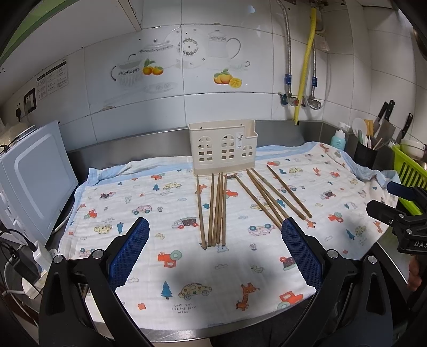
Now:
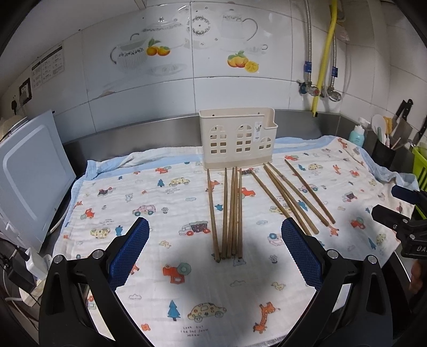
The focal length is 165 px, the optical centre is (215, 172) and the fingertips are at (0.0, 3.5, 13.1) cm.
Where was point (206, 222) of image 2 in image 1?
[195, 218]
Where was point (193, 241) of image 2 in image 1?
[184, 232]
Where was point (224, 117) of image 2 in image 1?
[210, 129]
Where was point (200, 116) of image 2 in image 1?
[189, 129]
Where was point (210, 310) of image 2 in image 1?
[198, 289]
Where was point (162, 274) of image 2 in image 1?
[157, 260]
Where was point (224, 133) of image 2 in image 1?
[210, 142]
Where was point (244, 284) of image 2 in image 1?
[227, 267]
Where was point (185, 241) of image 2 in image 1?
[177, 233]
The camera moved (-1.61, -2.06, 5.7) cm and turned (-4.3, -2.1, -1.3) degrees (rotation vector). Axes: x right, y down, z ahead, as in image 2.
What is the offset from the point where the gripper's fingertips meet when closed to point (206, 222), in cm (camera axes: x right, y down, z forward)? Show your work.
In image 1: (195, 218)
Lens distortion: small
Corrected for the turn = (195, 218) rotated by (4.3, 2.1, 1.3) degrees = (201, 204)
Parallax in y = 204 - 222 = -18 px
Pixels from centre = 204 - 172 = 32 px
Depth = (focal length × move down - pixels from centre × move ahead) / parallax = (165 × (-2.06) - 32 × 5.7) / (-18) = (-339.9 - 182.4) / (-18) = -522.3 / (-18) = 29.0 cm
Right of the camera ≈ -1.5 cm
Down from the camera ≈ 9.1 cm
From the fingertips = (right, down, depth) - fingertips = (-1.5, 9.1, 29.0) - (0.0, 3.5, 13.1) = (-1.5, 5.6, 15.9) cm
Between the fingers? no
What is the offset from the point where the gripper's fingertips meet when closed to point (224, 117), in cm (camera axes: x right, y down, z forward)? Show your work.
In image 1: (210, 129)
Lens distortion: small
Corrected for the turn = (210, 129) rotated by (4.3, 2.1, 1.3) degrees = (217, 115)
Parallax in x = 217 - 224 = -7 px, too small to triangulate
Depth by eye ≈ 33.9 cm
Right of the camera ≈ 1.9 cm
Down from the camera ≈ -11.8 cm
From the fingertips = (right, down, depth) - fingertips = (1.9, -11.8, 33.9) - (0.0, 3.5, 13.1) = (1.9, -15.3, 20.8) cm
Between the fingers? no
